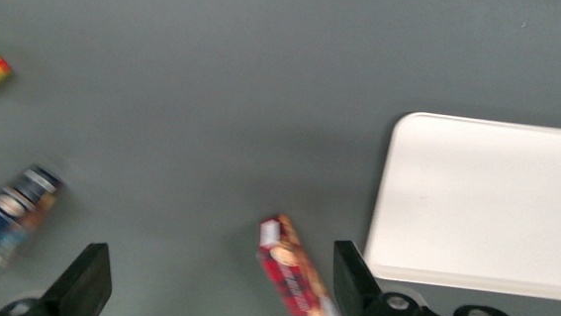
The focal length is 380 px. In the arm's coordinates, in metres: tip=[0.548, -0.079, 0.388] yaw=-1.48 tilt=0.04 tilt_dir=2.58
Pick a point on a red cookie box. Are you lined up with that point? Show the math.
Red cookie box: pixel (299, 287)
Spot straight below the gripper: (244, 102)
Gap right in the picture ≈ 0.074 m
Gap up in the picture ≈ -0.241 m
Picture right, in the arm's axes = (cos(yaw), sin(yaw)) = (cos(-1.48), sin(-1.48)) = (0.091, -0.996)
Picture up, in the arm's axes = (-sin(yaw), cos(yaw)) = (0.996, 0.091)
Move = gap right × picture right + gap up × picture up = 0.074 × (0.091, -0.996) + (-0.241) × (0.996, 0.091) = (-0.233, -0.096) m
Goal = tip + move = (0.548, -0.079) + (-0.233, -0.096) = (0.315, -0.175) m
Length of the move = √((-0.233)² + (-0.096)²) = 0.252 m
Lined up (within 0.02 m)? 0.252 ≥ 0.02, so no
